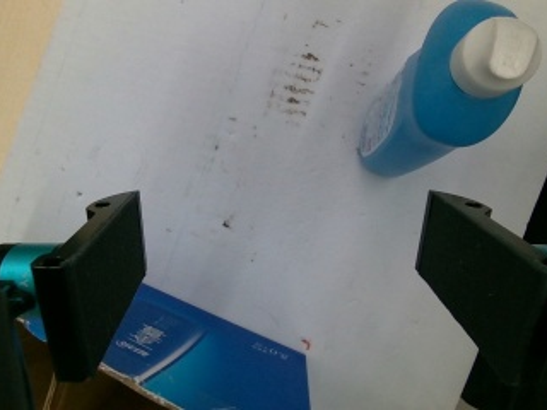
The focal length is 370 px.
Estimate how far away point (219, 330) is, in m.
0.322
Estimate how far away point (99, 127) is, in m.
0.375
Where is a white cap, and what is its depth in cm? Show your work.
Pixel: (498, 52)
Endpoints: (469, 31), (521, 83)
Size in pixels = sqrt((521 - 469)^2 + (83 - 31)^2) = 74 px
Actual size ≈ 3.2 cm
Distance = focal length * actual size / size in pixels = 370 * 3.2 / 74 = 16.0 cm
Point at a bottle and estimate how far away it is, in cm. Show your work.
Pixel: (447, 101)
Endpoints: (406, 65), (495, 131)
Size in pixels = sqrt((495 - 406)^2 + (131 - 65)^2) = 111 px
Actual size ≈ 6.0 cm
Distance = focal length * actual size / size in pixels = 370 * 6.0 / 111 = 20.0 cm
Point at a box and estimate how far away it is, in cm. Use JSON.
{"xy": [185, 363], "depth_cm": 24.0}
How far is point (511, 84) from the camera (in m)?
0.157
